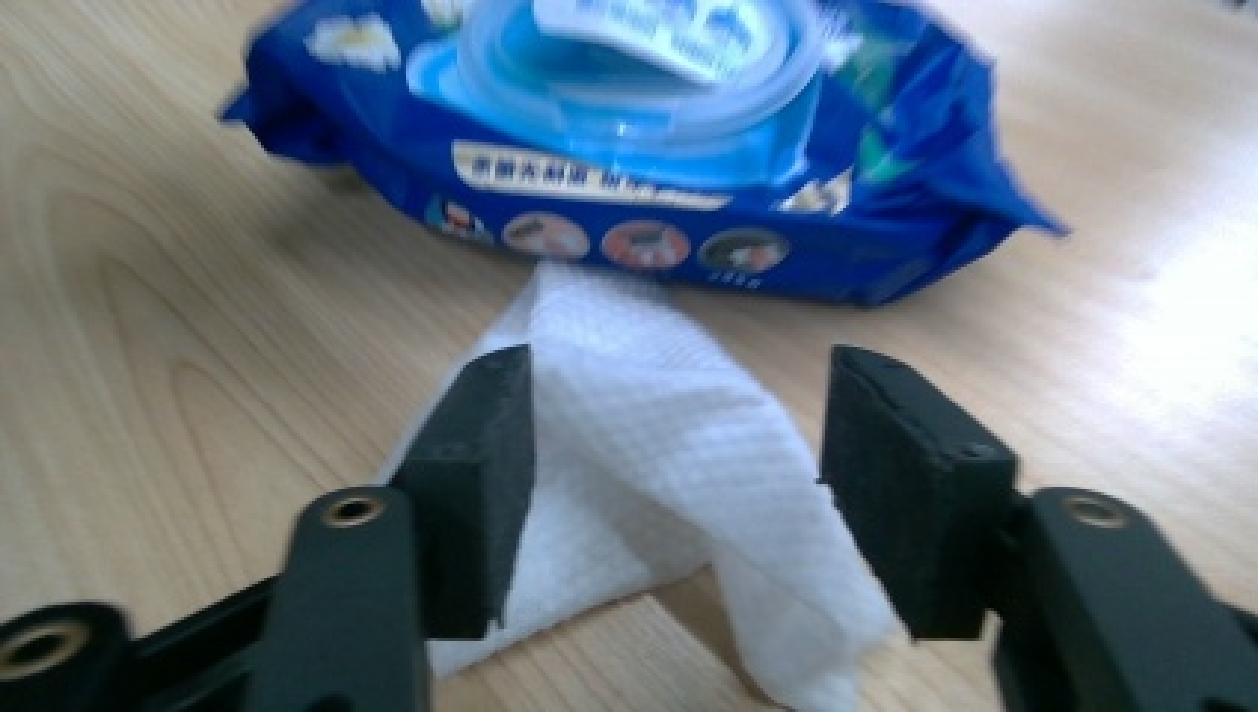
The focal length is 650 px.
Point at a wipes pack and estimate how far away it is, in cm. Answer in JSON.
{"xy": [740, 143], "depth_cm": 16.2}
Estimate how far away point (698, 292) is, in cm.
18.0
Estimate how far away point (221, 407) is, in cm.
14.9
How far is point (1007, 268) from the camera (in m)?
0.192
